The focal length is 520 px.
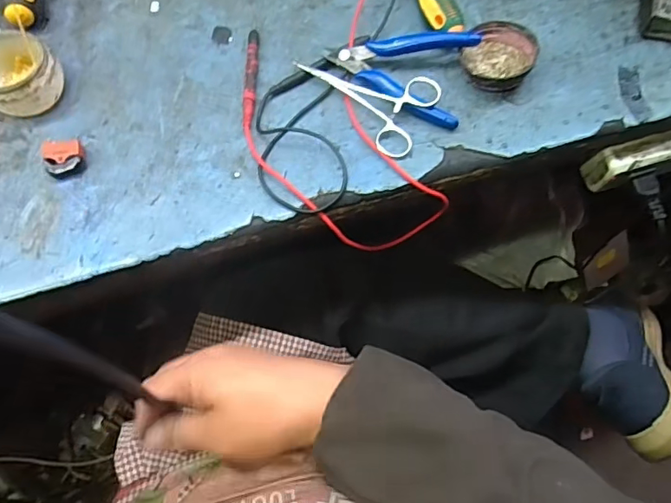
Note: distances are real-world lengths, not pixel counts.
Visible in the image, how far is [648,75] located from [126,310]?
3.258 ft

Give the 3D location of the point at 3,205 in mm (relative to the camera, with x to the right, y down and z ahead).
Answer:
(-251, -35, 401)

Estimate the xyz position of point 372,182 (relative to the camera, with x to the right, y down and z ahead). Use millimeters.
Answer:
(28, -53, 396)

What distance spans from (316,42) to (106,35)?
187 millimetres

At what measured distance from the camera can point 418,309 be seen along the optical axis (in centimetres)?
52.1

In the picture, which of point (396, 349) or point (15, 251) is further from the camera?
point (396, 349)

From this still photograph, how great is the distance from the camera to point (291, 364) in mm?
346

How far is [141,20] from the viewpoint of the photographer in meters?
0.47

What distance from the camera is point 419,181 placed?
40.0 centimetres

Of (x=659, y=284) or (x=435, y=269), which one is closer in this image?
(x=435, y=269)

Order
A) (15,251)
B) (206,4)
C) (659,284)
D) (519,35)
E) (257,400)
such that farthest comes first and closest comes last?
(659,284), (206,4), (519,35), (15,251), (257,400)

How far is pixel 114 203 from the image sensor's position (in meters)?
0.40

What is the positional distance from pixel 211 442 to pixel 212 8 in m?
0.37

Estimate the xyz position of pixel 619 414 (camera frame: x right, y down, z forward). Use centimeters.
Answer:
(29.3, 16.8, 53.6)

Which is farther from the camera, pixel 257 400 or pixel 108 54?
pixel 108 54

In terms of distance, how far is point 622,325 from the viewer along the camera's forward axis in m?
0.58

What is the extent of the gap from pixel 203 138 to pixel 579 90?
12.35 inches

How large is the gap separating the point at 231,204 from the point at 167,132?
0.09m

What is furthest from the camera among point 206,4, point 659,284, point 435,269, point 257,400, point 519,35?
point 659,284

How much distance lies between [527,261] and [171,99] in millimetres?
725

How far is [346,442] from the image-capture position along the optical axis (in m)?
0.31

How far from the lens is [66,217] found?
0.40m

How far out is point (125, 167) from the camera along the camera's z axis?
16.14 inches
